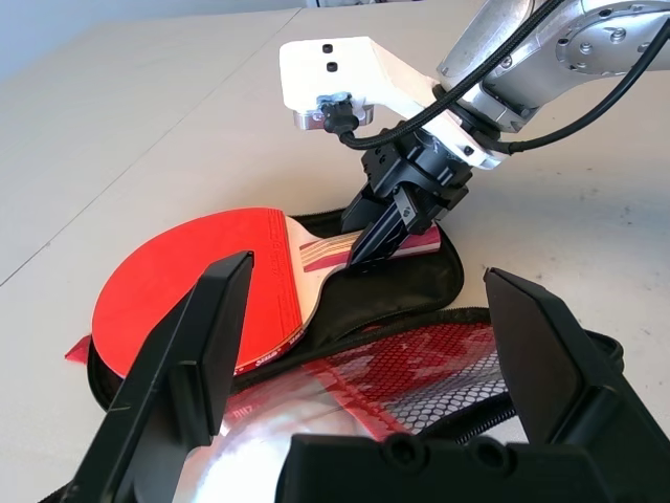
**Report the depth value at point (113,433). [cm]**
6.6

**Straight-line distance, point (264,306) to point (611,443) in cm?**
22.4

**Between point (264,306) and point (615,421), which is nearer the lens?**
point (615,421)

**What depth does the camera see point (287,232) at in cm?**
32.3

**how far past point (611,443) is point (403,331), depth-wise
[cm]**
17.9

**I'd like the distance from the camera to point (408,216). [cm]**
26.0

